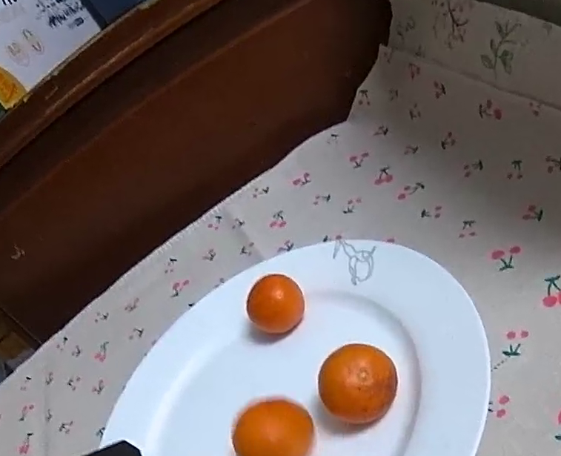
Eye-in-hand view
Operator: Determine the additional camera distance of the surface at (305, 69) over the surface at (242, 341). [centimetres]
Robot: 12.7 cm
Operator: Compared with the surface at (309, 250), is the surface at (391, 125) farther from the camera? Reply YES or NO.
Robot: YES
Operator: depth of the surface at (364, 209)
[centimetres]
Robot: 33.6 cm
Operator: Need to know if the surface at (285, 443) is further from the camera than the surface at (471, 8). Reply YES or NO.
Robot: NO
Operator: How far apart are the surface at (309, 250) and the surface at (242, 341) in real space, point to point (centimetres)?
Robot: 6.2 cm
